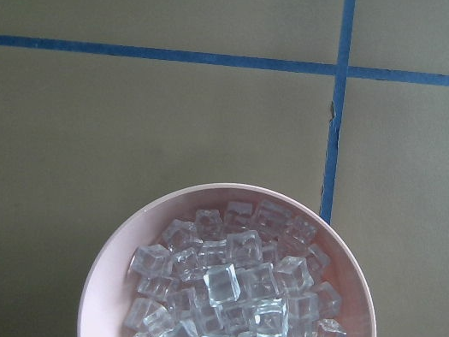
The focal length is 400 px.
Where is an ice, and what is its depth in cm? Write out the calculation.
Location: (223, 287)
Edges: (217, 266), (226, 302)
Apparent span = √((226 - 217)² + (302 - 266)²) = 37 px
Physical span ≈ 2.7 cm
Depth = focal length × physical span / apparent span = 400 × 2.7 / 37 = 29.2 cm
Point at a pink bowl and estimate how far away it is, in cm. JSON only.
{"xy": [109, 289], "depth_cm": 29.8}
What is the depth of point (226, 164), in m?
0.367
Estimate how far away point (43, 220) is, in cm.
37.5
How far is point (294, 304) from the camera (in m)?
0.300
